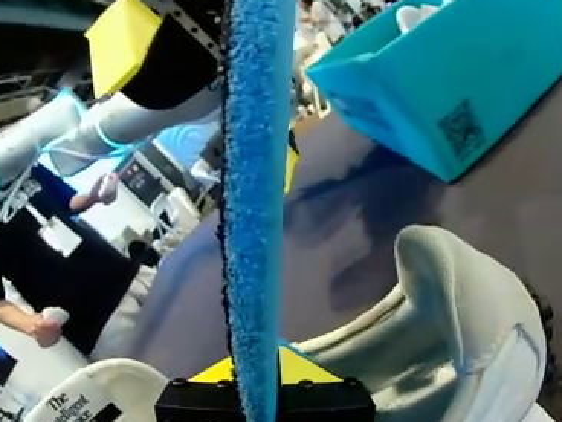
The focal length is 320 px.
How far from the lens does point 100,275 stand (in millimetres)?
852

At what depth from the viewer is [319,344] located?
0.442ft

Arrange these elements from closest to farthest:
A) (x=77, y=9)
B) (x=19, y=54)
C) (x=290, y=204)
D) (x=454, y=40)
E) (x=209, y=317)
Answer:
(x=454, y=40)
(x=209, y=317)
(x=290, y=204)
(x=19, y=54)
(x=77, y=9)

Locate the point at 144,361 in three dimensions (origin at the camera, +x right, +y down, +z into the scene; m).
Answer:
(-0.239, 0.263, 0.484)

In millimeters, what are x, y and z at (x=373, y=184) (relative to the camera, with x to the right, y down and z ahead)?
(115, -34, 391)

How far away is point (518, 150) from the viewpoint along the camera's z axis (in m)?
0.23

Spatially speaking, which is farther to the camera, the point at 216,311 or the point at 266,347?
the point at 216,311

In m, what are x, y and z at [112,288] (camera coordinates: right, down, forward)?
(-0.511, 0.229, 0.861)

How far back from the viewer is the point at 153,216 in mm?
3650

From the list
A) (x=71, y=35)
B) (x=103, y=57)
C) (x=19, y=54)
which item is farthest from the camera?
(x=71, y=35)

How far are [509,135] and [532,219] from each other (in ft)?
0.39

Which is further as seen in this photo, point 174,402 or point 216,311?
point 216,311

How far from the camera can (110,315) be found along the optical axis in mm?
815

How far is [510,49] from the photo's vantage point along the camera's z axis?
0.23 metres

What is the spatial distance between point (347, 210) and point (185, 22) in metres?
0.28

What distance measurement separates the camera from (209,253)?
0.67m

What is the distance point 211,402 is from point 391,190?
320 mm

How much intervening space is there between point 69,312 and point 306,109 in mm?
1958

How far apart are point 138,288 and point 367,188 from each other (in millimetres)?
805

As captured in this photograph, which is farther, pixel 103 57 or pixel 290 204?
pixel 290 204

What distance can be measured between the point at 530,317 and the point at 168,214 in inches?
155.78

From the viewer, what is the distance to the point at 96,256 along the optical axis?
0.88 meters

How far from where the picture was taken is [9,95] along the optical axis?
4.39 metres
